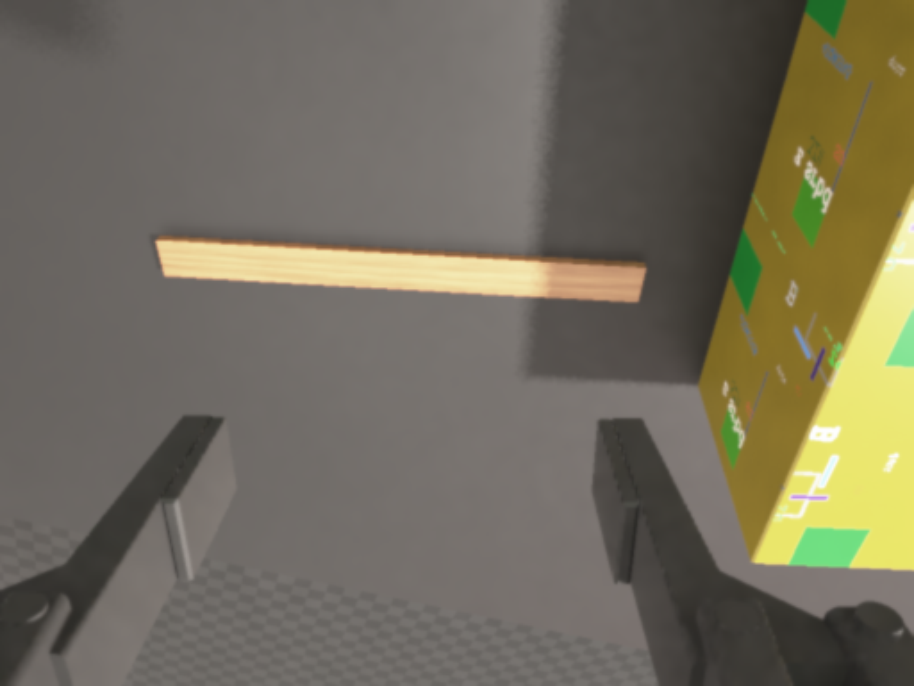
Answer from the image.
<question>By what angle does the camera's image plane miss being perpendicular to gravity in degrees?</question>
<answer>39</answer>
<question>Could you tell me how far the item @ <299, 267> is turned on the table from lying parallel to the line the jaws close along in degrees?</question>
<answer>3</answer>
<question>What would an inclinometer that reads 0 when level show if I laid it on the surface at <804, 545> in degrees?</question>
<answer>0</answer>
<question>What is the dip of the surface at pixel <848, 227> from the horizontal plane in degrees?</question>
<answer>90</answer>
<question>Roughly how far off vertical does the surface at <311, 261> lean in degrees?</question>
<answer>90</answer>
